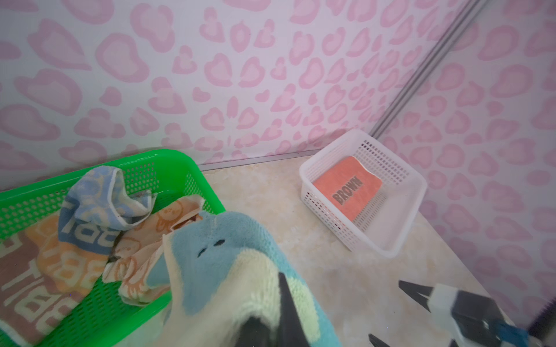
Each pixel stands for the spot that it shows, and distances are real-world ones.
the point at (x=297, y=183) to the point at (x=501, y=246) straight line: 0.58 m
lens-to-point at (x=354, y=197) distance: 0.57 m
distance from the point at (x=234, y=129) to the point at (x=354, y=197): 0.39 m
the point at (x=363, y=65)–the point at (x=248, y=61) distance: 0.33 m
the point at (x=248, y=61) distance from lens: 0.40 m
